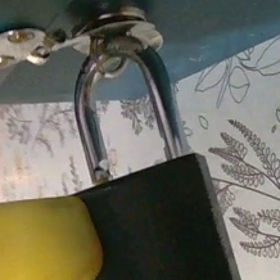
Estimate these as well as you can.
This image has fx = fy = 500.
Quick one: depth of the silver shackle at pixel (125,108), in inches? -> Somewhere near 8.1 in.
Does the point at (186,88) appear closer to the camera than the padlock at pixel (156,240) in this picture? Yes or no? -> No
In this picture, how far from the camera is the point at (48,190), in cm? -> Somewhere near 31.5 cm.
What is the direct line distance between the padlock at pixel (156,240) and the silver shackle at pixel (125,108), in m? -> roughly 0.120 m
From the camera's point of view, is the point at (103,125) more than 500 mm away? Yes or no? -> No
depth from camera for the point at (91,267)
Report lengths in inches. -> That's 3.6 in.
